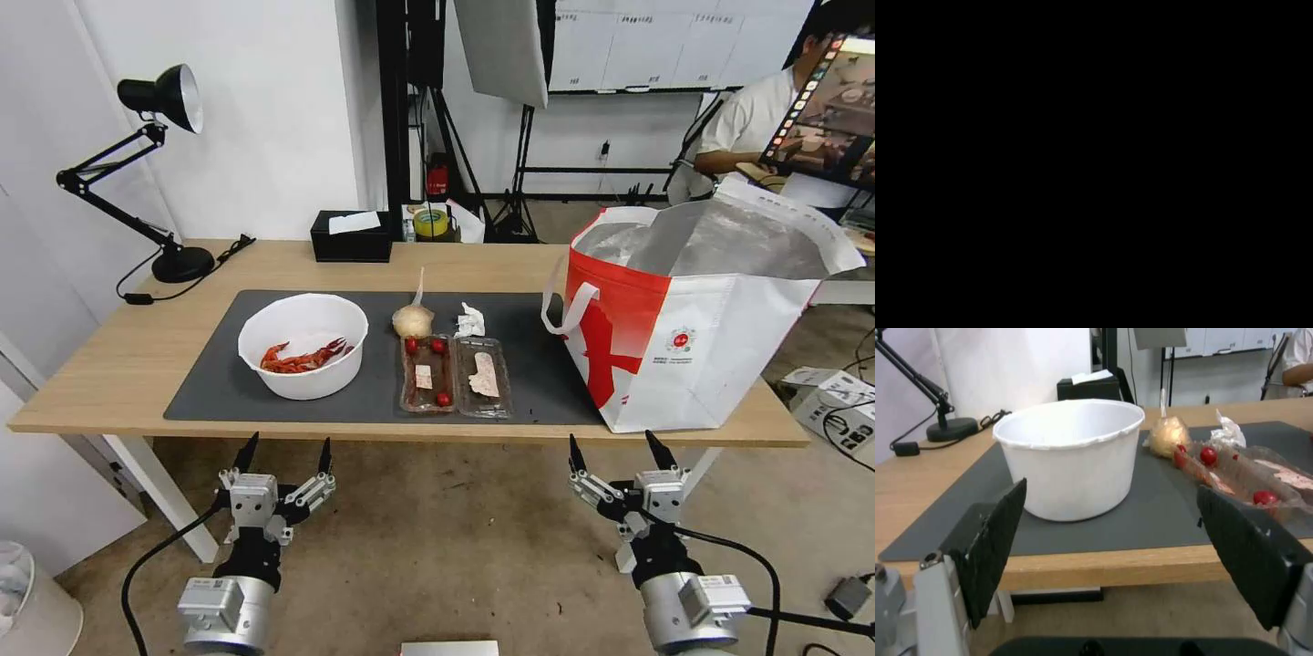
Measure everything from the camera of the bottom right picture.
The distance between the lens and the surface at column 1203, row 596 is 121.8 cm.
Between the surface at column 1264, row 352 and the bowl located at column 1071, row 458, the nearer to the camera turns out to be the bowl located at column 1071, row 458.
From the look of it, the surface at column 1103, row 428 is 43.4 cm from the camera.
The surface at column 1100, row 454 is more remote from the camera than the surface at column 910, row 641 by 21.3 cm.
The surface at column 995, row 409 has a depth from the camera of 86.2 cm.
From the lens, the surface at column 1138, row 374 is about 293.3 cm away.
